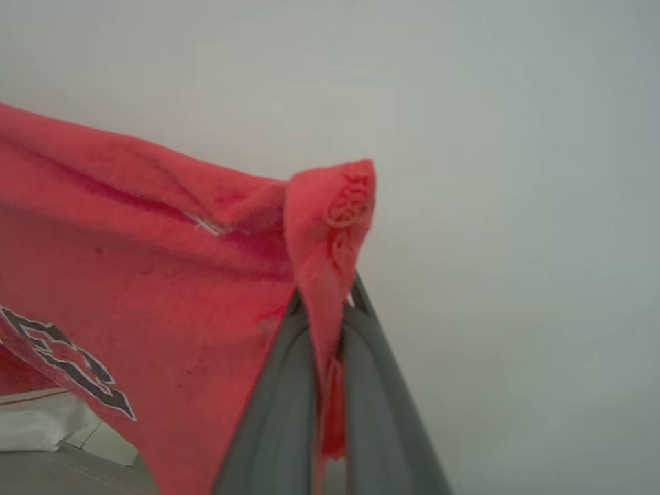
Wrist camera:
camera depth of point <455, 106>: 193 mm
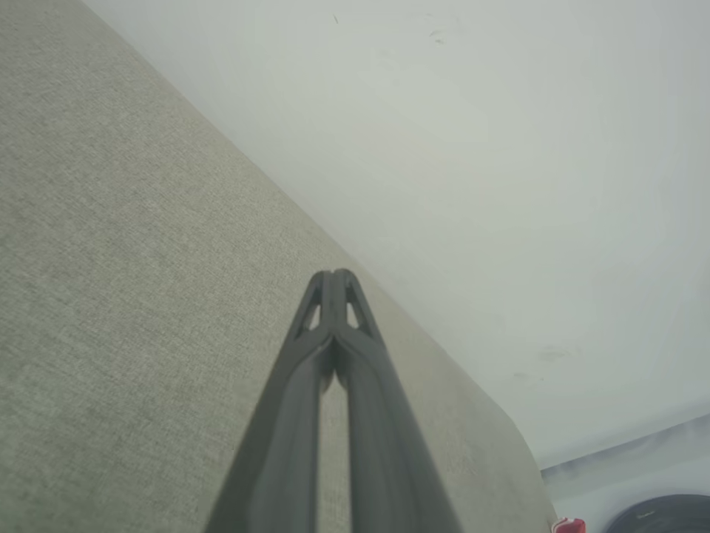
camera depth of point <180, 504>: 161 mm
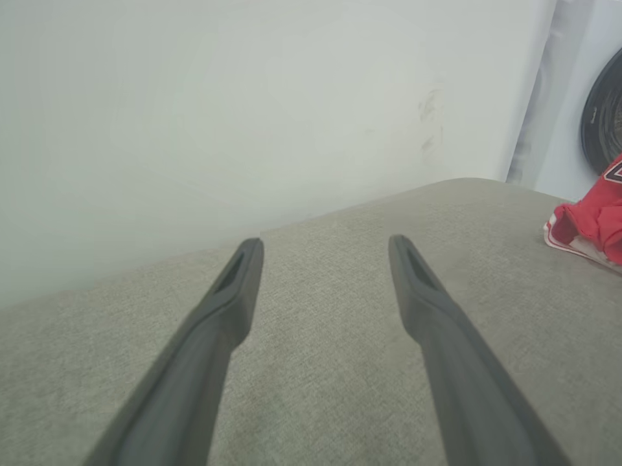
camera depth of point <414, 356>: 192 mm
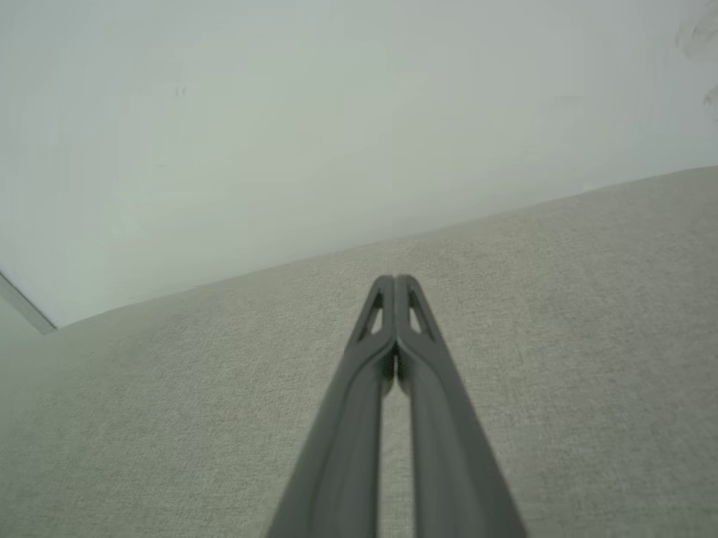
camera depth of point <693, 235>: 266 mm
